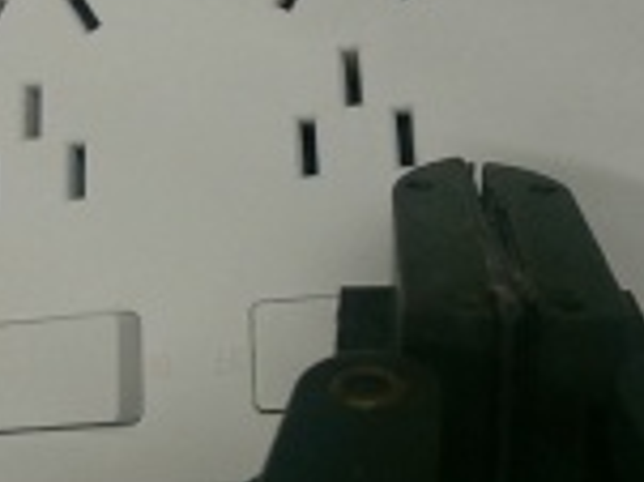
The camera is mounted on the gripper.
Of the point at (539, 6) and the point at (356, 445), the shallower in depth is the point at (356, 445).
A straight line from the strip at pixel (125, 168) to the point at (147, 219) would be 0.008 meters long.
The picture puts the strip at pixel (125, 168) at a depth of 0.124 meters.
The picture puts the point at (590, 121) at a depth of 0.114 meters.
